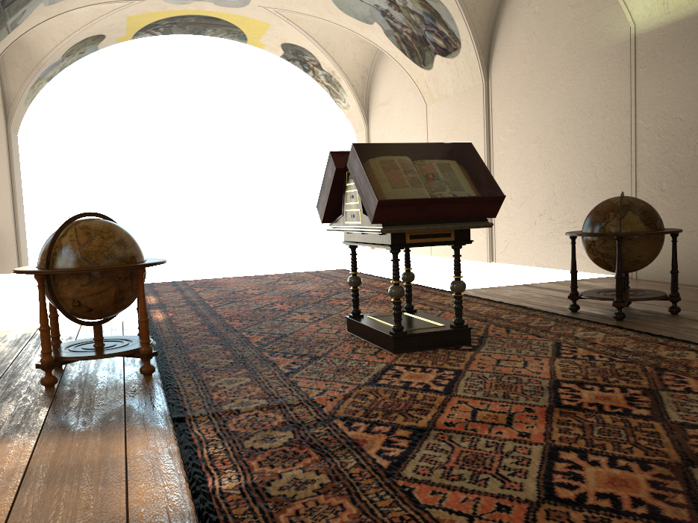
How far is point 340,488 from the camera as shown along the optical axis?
3158 millimetres

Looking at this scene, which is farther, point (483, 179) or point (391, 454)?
point (483, 179)

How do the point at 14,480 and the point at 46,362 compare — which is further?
the point at 46,362

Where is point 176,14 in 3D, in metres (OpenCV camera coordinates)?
(-5.17, -7.40, 19.96)

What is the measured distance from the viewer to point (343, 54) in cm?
2129

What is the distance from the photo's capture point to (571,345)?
6100 millimetres

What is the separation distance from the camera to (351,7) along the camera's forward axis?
17.4 metres

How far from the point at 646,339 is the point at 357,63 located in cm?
1725

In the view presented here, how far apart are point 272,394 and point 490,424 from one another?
1672 millimetres

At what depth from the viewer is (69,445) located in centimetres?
401

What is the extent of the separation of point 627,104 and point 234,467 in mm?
10215

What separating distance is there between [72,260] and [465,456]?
12.0 feet

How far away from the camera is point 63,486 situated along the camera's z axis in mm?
3387

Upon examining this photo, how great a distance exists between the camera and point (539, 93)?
13630 millimetres

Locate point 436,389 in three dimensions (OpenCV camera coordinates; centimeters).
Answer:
(64, 93, 482)

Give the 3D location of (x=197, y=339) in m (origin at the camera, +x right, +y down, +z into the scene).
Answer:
(-1.66, 0.85, 7.26)

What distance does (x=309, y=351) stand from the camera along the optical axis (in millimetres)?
6361

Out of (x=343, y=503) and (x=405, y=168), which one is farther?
(x=405, y=168)

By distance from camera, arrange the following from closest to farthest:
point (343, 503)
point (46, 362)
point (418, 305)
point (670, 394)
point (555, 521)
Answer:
point (555, 521), point (343, 503), point (670, 394), point (46, 362), point (418, 305)

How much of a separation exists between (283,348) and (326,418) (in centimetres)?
239

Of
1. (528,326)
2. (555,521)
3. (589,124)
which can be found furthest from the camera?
(589,124)

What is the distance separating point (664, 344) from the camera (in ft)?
19.6

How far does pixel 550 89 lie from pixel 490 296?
5602 mm
